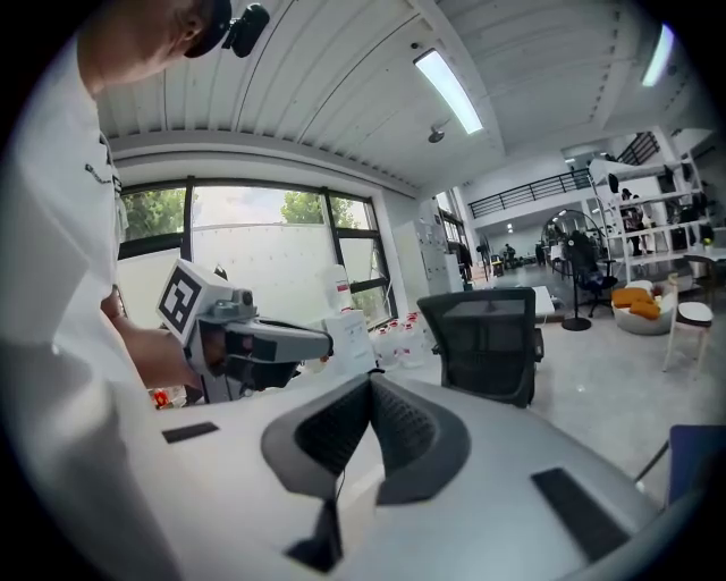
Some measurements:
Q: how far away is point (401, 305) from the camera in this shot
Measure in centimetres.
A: 285.8 cm
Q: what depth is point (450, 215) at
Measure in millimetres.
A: 5028 mm
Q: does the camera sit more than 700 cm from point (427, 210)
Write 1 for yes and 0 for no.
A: 0
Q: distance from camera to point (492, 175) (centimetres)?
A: 479.3 cm
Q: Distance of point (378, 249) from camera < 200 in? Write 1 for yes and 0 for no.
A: 1
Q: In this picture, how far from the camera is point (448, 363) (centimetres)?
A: 84.5 cm
